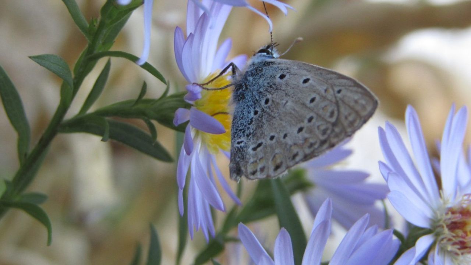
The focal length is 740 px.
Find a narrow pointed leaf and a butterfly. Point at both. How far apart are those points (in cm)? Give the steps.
Narrow pointed leaf: at (117, 135), depth ≈ 7.5 cm
Butterfly: at (290, 113), depth ≈ 7.7 cm
Difference in the image plane ≈ 1.8 cm
Depth difference = 7.7 - 7.5 = 0.2 cm
Distance = sqrt(difference in the image plane^2 + depth difference^2) = sqrt(1.8^2 + 0.2^2) = 1.8 cm
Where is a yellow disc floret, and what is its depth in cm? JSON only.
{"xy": [217, 111], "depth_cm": 8.1}
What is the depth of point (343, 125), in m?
0.073
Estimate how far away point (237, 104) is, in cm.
8.0
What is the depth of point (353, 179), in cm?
8.6
